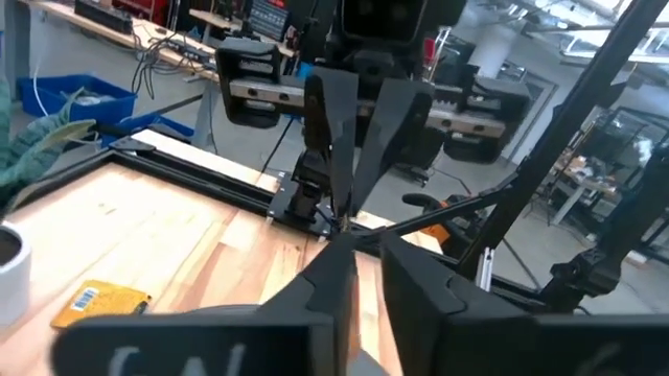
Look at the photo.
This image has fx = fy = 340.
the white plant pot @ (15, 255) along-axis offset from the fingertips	18 cm
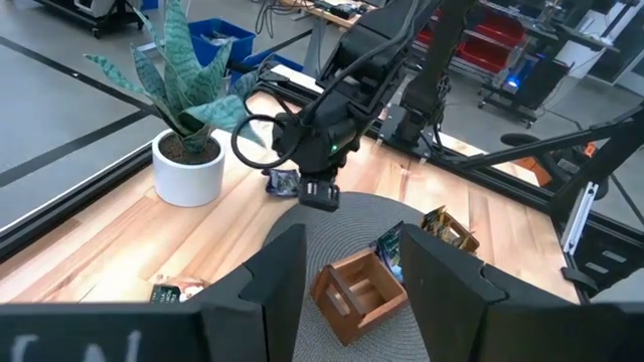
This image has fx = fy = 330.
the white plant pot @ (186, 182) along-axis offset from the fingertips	31 cm
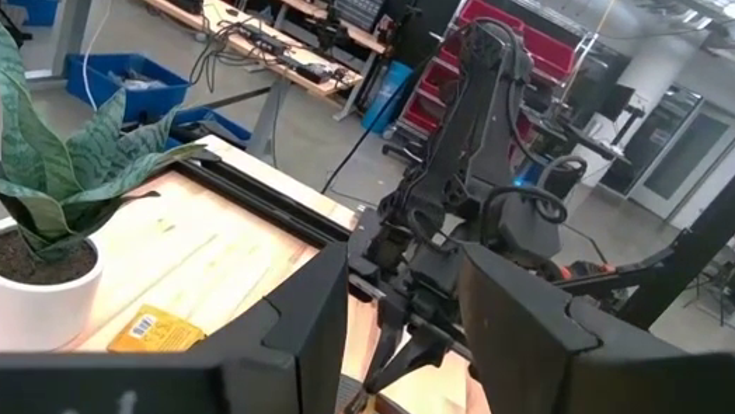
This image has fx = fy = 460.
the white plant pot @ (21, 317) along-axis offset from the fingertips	20 cm
